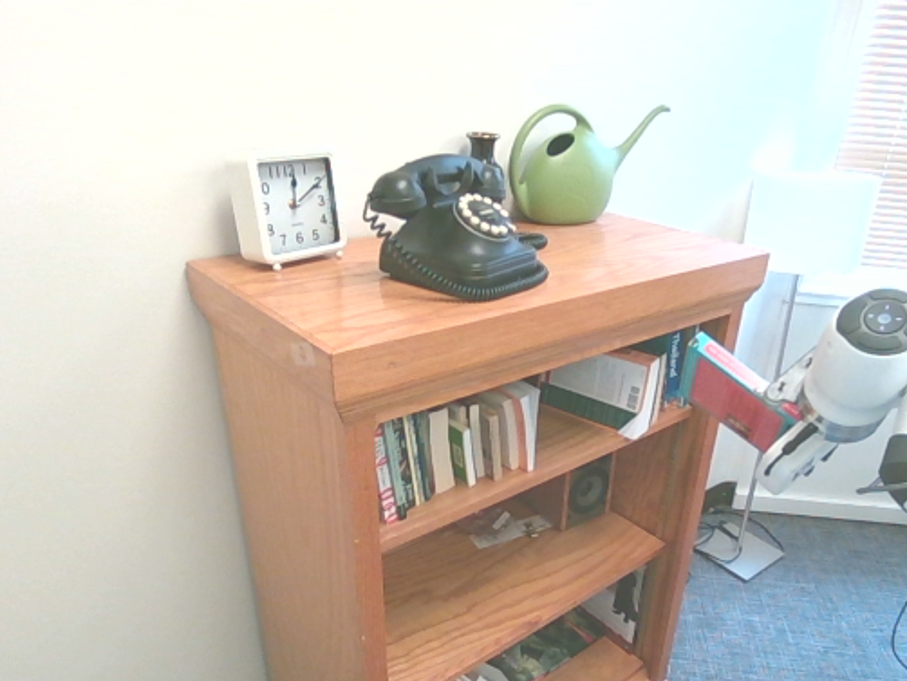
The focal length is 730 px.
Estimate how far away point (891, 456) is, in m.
0.622
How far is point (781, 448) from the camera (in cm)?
76.8
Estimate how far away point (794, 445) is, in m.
0.750
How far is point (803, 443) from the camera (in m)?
0.751
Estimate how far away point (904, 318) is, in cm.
60.8
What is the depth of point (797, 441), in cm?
75.0
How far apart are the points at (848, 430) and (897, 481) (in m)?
0.118
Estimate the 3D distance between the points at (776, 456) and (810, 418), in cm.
5.3
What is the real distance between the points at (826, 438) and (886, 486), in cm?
13.0
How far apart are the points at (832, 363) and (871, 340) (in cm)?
4.6
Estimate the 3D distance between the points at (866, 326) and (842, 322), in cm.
2.0
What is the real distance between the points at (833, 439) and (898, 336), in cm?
17.2
